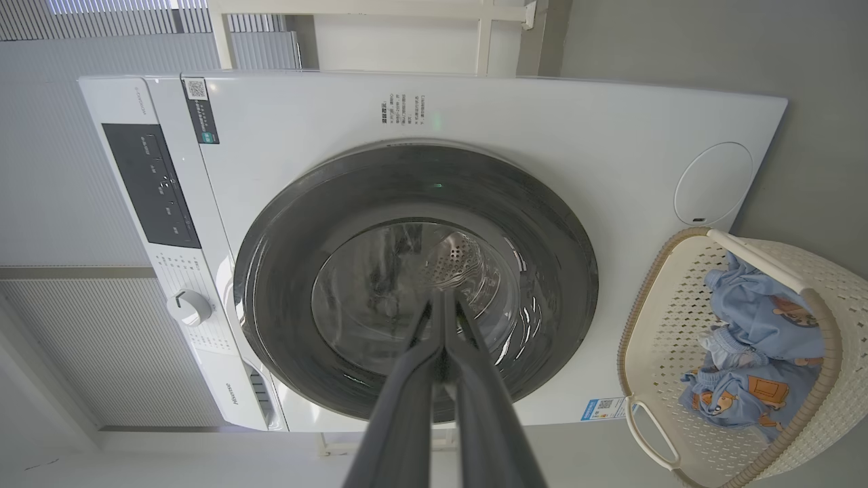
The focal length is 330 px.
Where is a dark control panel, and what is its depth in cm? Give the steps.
Pixel: (153, 183)
Opposite edges: (130, 124), (171, 245)
Apparent size = √((171 − 130)² + (245 − 124)²) = 128 px
Physical size ≈ 14.5 cm
Distance = focal length × physical size / apparent size = 330 × 14.5 / 128 = 37.4 cm
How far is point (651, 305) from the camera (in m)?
0.458
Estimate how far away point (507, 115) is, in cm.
34.9
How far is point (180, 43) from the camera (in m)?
0.964
